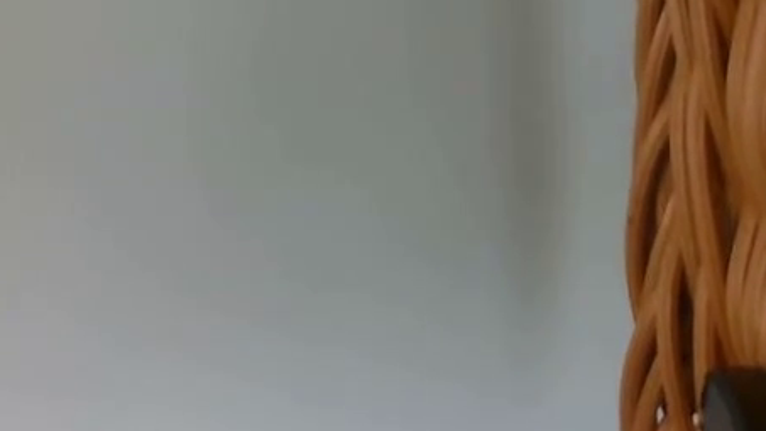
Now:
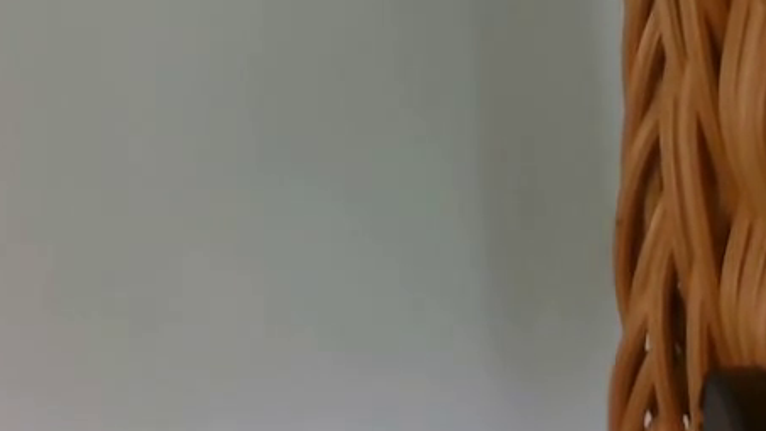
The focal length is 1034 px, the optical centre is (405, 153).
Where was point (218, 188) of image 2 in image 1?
[328, 40]
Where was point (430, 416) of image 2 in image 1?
[500, 264]
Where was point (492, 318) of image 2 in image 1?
[559, 183]
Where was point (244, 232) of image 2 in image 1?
[348, 81]
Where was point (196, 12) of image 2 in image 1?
out of view
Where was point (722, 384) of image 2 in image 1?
on the gripper
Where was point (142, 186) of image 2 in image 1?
[264, 31]
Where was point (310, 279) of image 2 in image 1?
[402, 130]
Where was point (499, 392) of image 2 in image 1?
[562, 250]
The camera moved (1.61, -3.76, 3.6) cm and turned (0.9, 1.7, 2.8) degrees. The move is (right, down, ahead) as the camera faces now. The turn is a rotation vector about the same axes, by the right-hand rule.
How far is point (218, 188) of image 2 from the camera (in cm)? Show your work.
Same point in image 1: (328, 40)
Lens distortion: small
With the camera's turn undone = (328, 40) rotated by (-0.9, -1.7, -2.8) degrees = (292, 61)
Parallax in y = 61 − 188 = -127 px
Pixels from centre = 61 − 153 = -92 px
Depth = (focal length × move down − pixels from centre × move ahead) ÷ parallax = (1034 × (-3.76) − (-92) × 3.6) ÷ (-127) = (-3887.84 − (-331.2)) ÷ (-127) = -3556.64 ÷ (-127) = 28.0 cm
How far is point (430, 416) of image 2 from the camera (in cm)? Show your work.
Same point in image 1: (500, 264)
Lens distortion: small
With the camera's turn undone = (500, 264) rotated by (-0.9, -1.7, -2.8) degrees = (475, 276)
Parallax in y = 276 − 416 = -140 px
Pixels from centre = 276 − 153 = 123 px
Depth = (focal length × move down − pixels from centre × move ahead) ÷ parallax = (1034 × (-3.76) − 123 × 3.6) ÷ (-140) = (-3887.84 − 442.8) ÷ (-140) = -4330.64 ÷ (-140) = 30.9 cm
